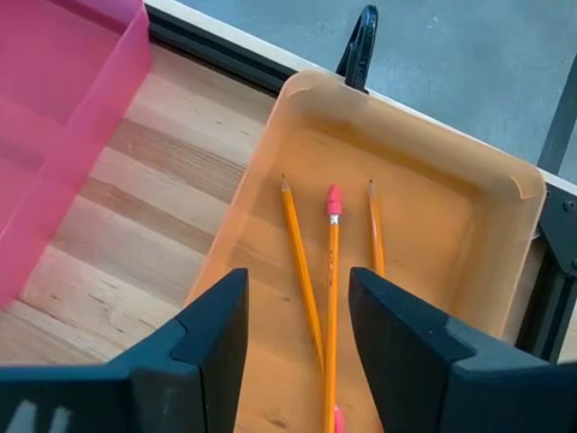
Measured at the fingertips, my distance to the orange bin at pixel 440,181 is 25.0 cm.
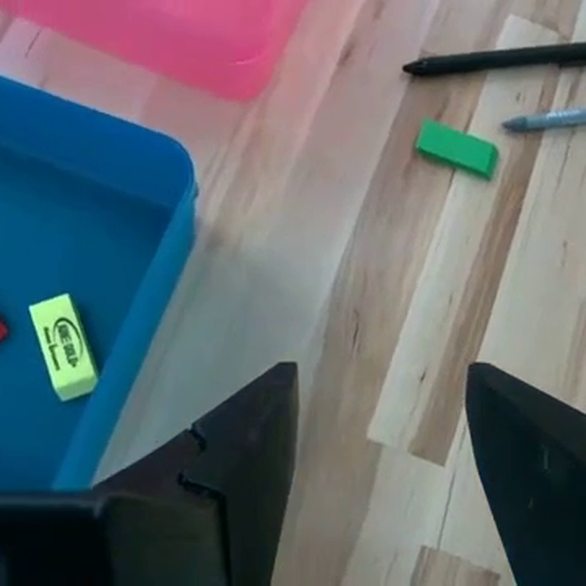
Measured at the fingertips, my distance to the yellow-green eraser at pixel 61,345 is 20.8 cm.
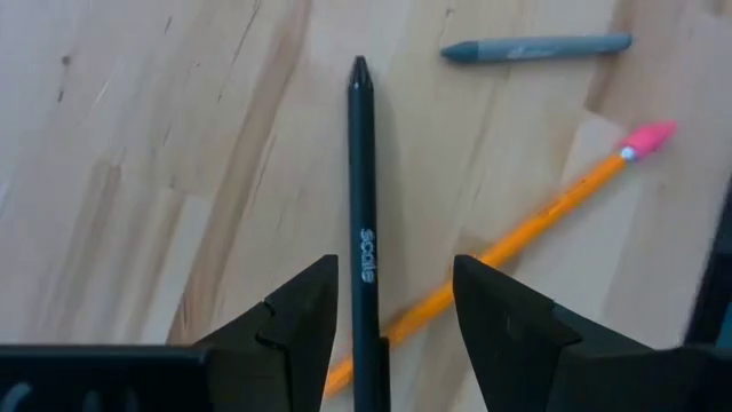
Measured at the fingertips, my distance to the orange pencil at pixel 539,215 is 8.1 cm.
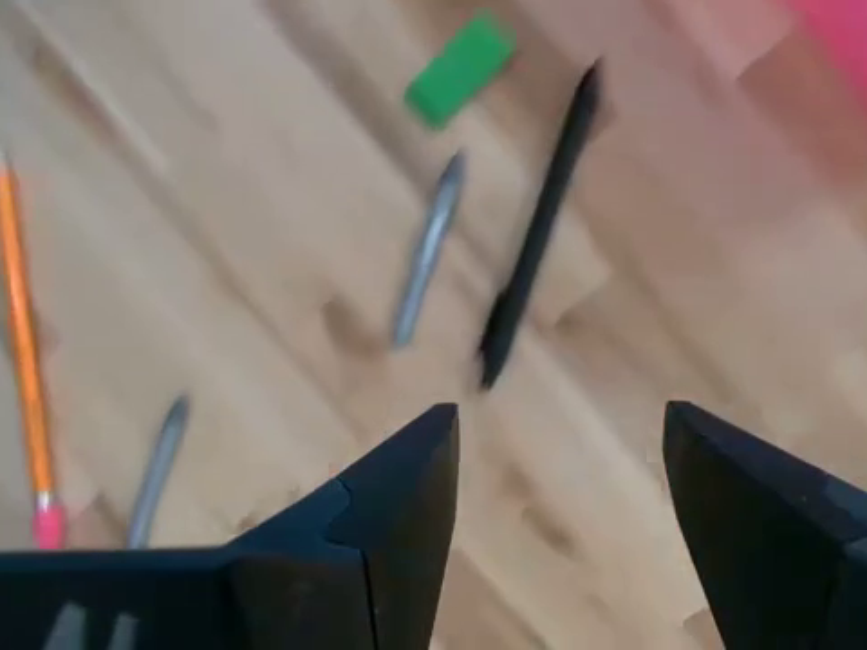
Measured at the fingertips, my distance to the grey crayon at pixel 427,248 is 16.5 cm.
